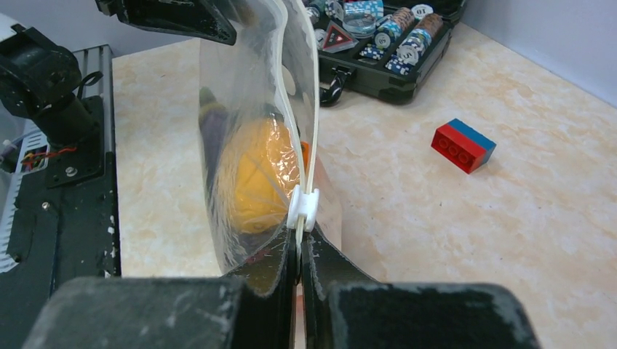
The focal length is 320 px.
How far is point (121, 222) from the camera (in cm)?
37.9
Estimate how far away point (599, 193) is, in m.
0.369
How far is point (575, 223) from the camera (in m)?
0.346
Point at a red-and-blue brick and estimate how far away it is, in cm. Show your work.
Position in the image: (459, 142)
Opposite edges: (436, 129), (486, 161)
Span in the image = √((486 - 436)² + (161 - 129)²) = 59 px
Real span ≈ 7.2 cm
Distance from the camera = focal length · real span / span in the image = 320 · 7.2 / 59 = 39.1 cm
